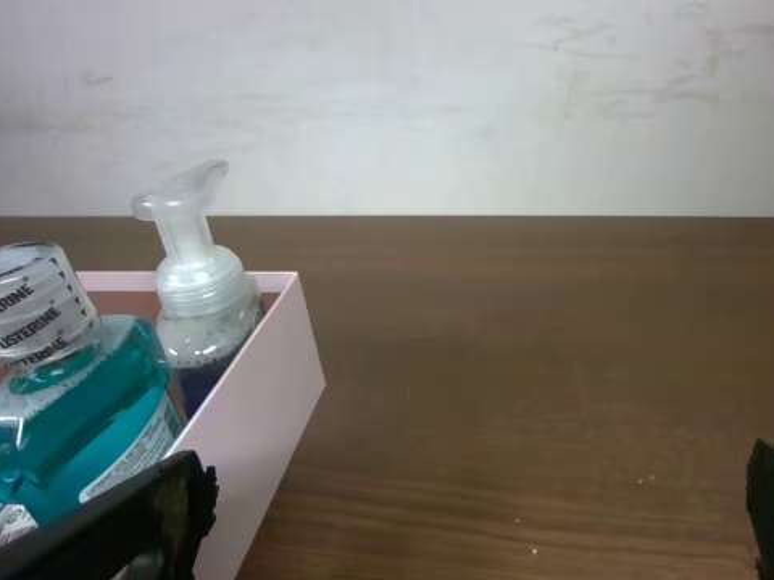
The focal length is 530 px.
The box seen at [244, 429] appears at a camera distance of 262 mm.
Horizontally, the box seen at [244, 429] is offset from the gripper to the left.
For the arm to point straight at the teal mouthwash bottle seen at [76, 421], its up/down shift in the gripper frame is 45 mm down.
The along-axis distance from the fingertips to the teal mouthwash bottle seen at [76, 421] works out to 71 mm.
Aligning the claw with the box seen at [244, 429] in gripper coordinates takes 108 mm left and 102 mm down.
